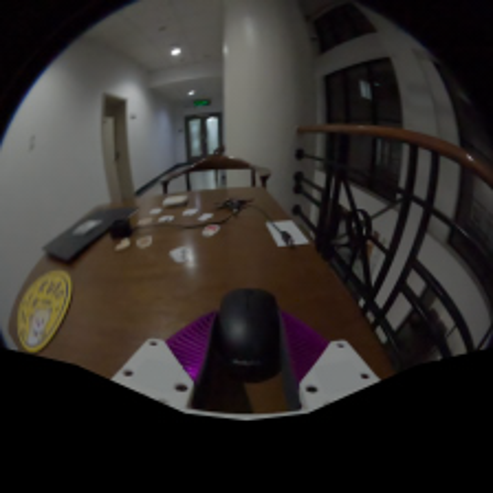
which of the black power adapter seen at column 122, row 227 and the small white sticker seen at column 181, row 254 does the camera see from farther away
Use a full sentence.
In terms of distance to the camera, between the black power adapter seen at column 122, row 227 and the small white sticker seen at column 181, row 254 the larger belongs to the black power adapter.

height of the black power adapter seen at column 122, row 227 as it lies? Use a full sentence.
The black power adapter seen at column 122, row 227 stands 3.0 cm high.

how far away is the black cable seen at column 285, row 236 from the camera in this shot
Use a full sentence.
From the look of it, the black cable seen at column 285, row 236 is 35.2 cm from the camera.

